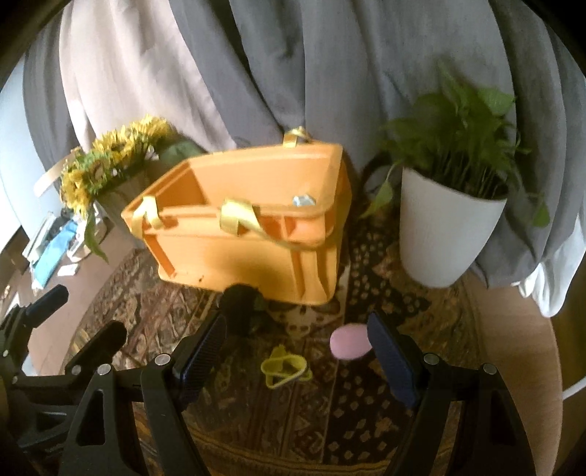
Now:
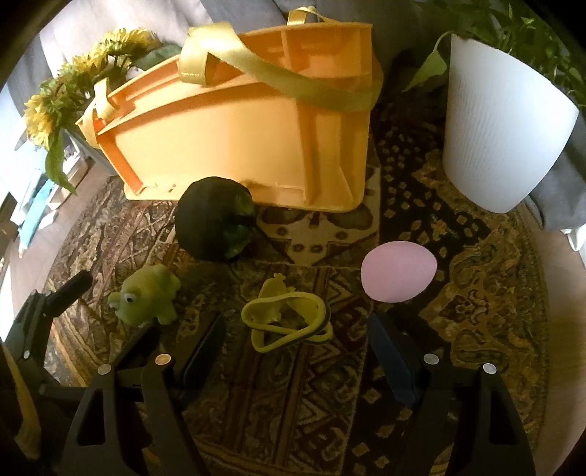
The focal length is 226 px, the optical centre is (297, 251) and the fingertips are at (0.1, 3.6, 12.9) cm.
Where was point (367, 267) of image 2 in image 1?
[334, 339]
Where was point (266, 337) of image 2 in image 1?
[274, 380]
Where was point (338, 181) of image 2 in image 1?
[316, 286]
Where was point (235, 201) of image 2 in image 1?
[255, 302]
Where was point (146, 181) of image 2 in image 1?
[178, 268]
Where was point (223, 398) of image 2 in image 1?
[247, 418]
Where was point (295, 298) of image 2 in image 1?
[292, 358]
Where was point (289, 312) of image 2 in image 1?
[288, 365]
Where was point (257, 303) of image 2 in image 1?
[269, 361]
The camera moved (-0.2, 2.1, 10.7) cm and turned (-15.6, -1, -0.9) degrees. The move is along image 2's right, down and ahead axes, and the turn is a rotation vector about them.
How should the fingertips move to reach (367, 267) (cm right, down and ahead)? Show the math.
In image 1: (334, 339)
Lens distortion: small
Corrected for the turn = (334, 339) rotated by (15.6, 1, 0.9) degrees = (335, 274)
Disparity in x = 335 - 367 = -32 px
Pixels from centre = 335 - 297 = 38 px
Depth = (focal length * move right - pixels from centre * move ahead) / disparity = (226 * (-0.2) - 38 * 10.7) / (-32) = (-45.2 - 406.6) / (-32) = -451.8 / (-32) = 14.1 cm
Right of the camera: about 4.6 cm
Down from the camera: about 1.1 cm
Offset = (right, down, depth) - fingertips = (4.6, 1.1, 14.1) - (0.1, 3.6, 12.9) = (4.5, -2.5, 1.2) cm
If I closed now, would that point be between the fingertips? no
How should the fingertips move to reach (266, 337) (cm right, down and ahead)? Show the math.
In image 1: (274, 380)
Lens distortion: too large to triangulate
Estimated depth: about 13.7 cm
Right of the camera: about -2.0 cm
Down from the camera: about 5.6 cm
Offset = (right, down, depth) - fingertips = (-2.0, 5.6, 13.7) - (0.1, 3.6, 12.9) = (-2.1, 2.0, 0.8) cm
If I closed now, would that point be between the fingertips? no
